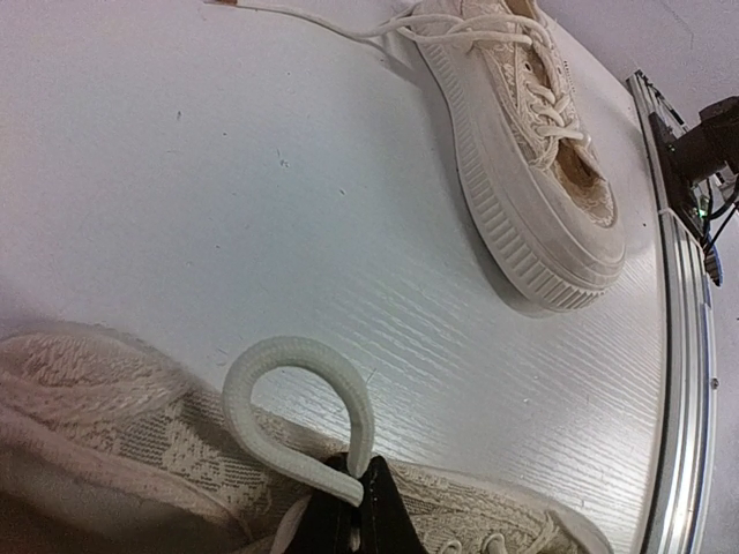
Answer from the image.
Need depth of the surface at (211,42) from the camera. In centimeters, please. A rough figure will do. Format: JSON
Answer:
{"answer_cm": 18}
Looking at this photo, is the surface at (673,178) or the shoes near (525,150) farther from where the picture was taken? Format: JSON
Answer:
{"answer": "surface at (673,178)"}
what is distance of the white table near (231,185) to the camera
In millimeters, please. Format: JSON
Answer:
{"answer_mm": 157}
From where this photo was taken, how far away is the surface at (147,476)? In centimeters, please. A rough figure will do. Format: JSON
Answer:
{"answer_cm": 10}
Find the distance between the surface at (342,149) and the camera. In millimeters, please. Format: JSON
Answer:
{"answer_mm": 187}
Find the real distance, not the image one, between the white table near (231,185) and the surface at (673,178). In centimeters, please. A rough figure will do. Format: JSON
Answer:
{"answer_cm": 46}
